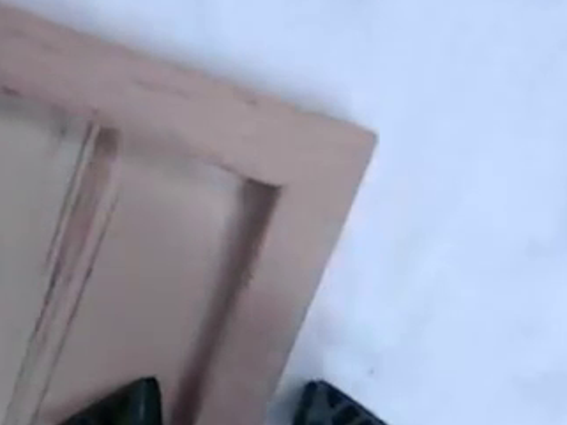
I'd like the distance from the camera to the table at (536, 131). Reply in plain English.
Estimated at 12.0 cm.
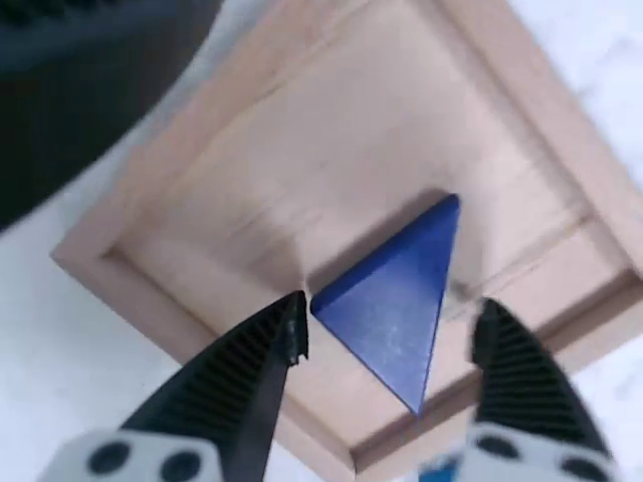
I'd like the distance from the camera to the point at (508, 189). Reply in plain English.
Estimated at 10.6 cm.
